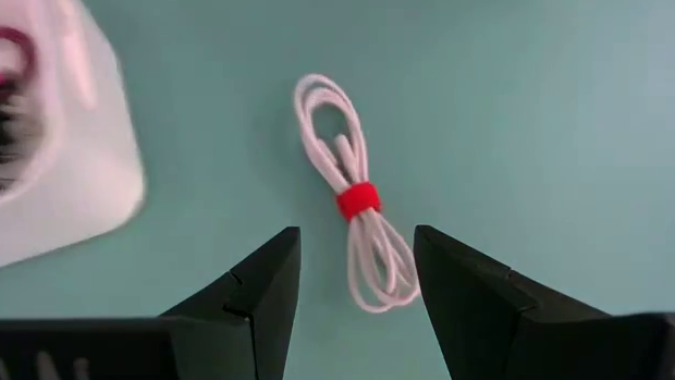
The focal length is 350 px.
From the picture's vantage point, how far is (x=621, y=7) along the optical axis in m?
0.25

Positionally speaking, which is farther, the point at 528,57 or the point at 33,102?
the point at 528,57

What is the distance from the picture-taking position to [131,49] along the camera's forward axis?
214 mm

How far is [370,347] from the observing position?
0.597ft

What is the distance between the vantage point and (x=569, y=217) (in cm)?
20.7

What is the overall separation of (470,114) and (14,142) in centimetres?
24.8

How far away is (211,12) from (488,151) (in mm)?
194

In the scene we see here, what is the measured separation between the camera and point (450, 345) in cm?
8.7

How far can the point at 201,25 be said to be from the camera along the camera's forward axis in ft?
0.72

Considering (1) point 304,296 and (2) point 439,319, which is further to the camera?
(1) point 304,296

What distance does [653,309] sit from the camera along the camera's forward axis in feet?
0.65

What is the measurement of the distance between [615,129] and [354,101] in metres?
0.17

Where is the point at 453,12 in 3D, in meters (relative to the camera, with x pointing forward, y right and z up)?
(0.238, 0.078, 0.120)

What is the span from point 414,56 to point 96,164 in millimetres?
186

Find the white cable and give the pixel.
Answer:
[365, 240]

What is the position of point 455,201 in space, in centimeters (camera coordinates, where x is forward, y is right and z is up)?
(20.5, 6.8, -0.7)

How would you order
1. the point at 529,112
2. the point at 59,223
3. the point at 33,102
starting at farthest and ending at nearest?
the point at 529,112 → the point at 33,102 → the point at 59,223

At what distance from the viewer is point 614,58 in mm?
238
